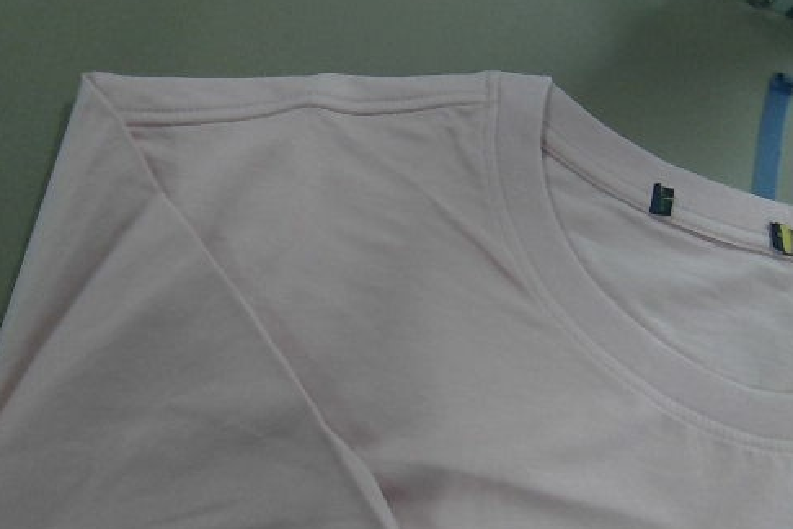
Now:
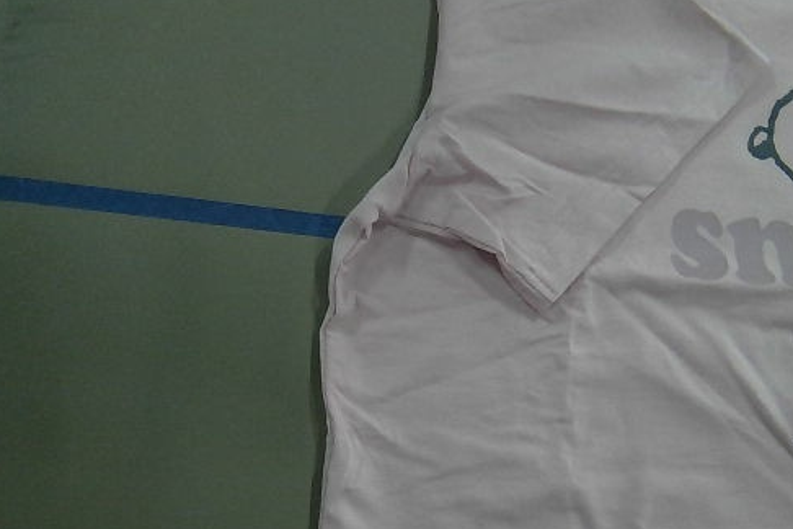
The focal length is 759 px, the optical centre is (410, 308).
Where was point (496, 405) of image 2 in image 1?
out of view
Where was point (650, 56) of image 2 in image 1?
out of view
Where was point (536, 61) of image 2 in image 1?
out of view
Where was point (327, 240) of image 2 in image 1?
out of view
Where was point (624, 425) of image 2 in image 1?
out of view
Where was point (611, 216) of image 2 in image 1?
out of view
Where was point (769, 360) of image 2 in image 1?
out of view
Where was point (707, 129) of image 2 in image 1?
out of view
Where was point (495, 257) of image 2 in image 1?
out of view
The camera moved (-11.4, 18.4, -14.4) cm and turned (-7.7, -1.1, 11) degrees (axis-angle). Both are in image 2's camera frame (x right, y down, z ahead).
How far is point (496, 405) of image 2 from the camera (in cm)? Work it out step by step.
Match in image 1: out of view, so can't triangulate
Estimated depth ≈ 30.4 cm
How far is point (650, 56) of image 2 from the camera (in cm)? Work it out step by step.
Match in image 1: out of view, so can't triangulate
Estimated depth ≈ 35.2 cm
